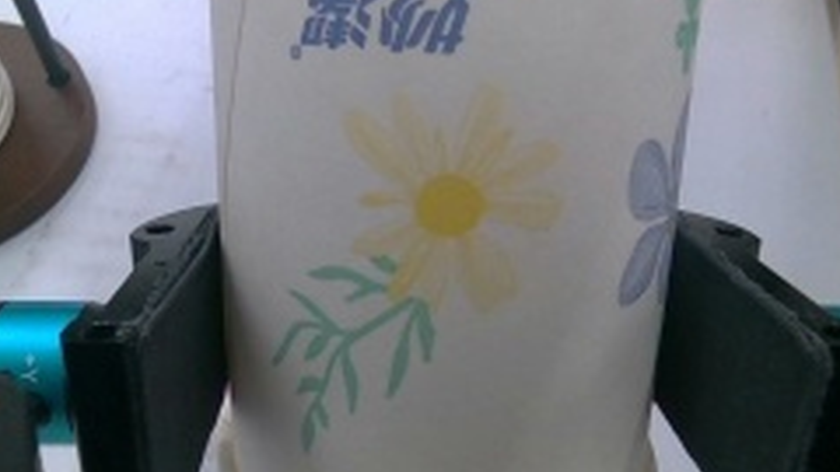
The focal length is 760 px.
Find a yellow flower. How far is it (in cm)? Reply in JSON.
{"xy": [449, 218], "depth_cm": 8.0}
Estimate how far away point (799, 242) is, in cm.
24.1
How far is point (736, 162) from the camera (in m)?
0.26
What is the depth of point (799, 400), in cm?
7.6
